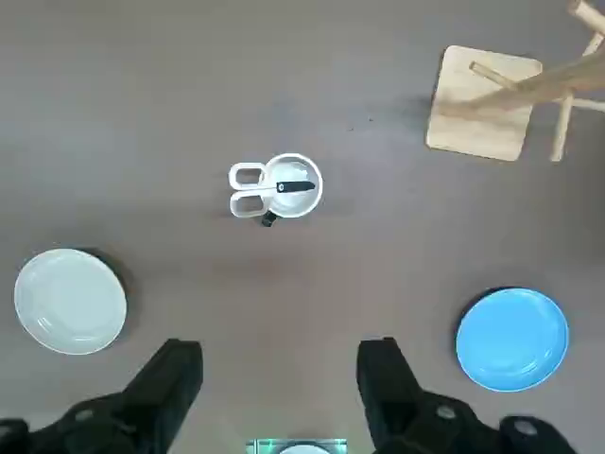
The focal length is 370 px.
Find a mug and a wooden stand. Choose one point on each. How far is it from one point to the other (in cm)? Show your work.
Mug: pixel (288, 165), depth ≈ 58.0 cm
Wooden stand: pixel (477, 120), depth ≈ 59.3 cm
Difference across the image ≈ 31.7 cm
Depth difference = 59.3 - 58.0 = 1.3 cm
Distance = √(difference across the image² + depth difference²) = √(31.7² + 1.3²) = 31.7 cm
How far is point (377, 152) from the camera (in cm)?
61.7
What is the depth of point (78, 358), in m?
0.697
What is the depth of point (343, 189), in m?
0.630
